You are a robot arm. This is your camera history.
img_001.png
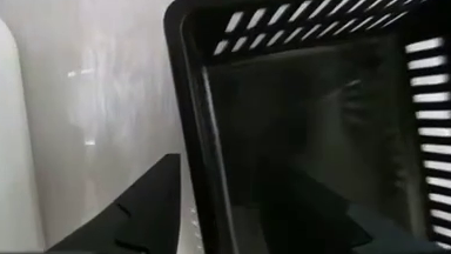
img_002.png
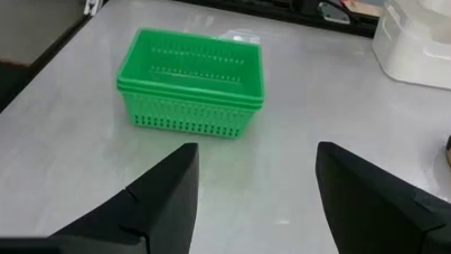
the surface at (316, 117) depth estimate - 472 millimetres.
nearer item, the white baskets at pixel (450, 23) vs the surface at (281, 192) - The surface at (281, 192).
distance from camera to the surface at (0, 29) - 535 millimetres.
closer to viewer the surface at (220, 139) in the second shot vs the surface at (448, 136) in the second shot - The surface at (220, 139) in the second shot.
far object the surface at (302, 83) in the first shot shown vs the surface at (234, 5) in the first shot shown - The surface at (302, 83) in the first shot shown.
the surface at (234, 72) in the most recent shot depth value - 468 millimetres.
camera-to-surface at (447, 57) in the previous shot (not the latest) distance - 159 millimetres.
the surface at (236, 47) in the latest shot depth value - 451 millimetres.
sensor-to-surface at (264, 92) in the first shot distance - 161 millimetres.
